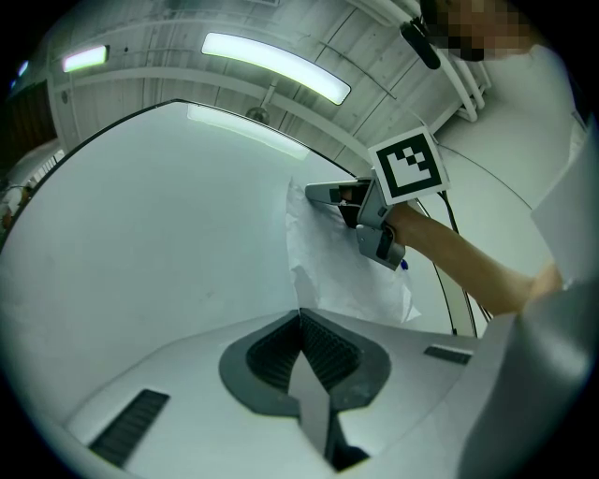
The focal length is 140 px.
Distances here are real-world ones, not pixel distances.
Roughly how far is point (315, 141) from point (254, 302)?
1674mm

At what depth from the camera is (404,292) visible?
0.237 metres

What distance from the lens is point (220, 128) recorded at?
24.3 centimetres

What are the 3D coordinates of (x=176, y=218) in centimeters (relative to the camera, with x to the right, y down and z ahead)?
(-12.7, -2.1, 11.7)

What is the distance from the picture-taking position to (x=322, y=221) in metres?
0.215

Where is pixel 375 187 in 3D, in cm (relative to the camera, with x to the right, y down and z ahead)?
(8.2, -5.6, 13.7)

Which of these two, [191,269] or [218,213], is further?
[218,213]

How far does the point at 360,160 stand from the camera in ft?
4.879

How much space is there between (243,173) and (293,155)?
0.171 meters

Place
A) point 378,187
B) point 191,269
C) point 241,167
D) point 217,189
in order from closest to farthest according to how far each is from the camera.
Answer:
1. point 191,269
2. point 378,187
3. point 217,189
4. point 241,167

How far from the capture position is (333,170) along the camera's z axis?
397mm

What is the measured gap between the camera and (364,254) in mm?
192

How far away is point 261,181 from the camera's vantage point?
0.686 ft

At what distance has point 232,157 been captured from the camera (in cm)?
20.9

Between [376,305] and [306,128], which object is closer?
[376,305]

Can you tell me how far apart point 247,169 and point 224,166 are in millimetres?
38

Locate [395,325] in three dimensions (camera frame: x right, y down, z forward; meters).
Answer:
(0.150, 0.135, 0.176)

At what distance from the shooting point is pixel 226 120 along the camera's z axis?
0.278m

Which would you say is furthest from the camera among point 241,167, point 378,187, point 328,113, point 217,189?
point 328,113

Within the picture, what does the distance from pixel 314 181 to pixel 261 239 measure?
0.202 meters

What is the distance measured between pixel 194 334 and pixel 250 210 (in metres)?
0.142

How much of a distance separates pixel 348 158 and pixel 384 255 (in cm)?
170.2
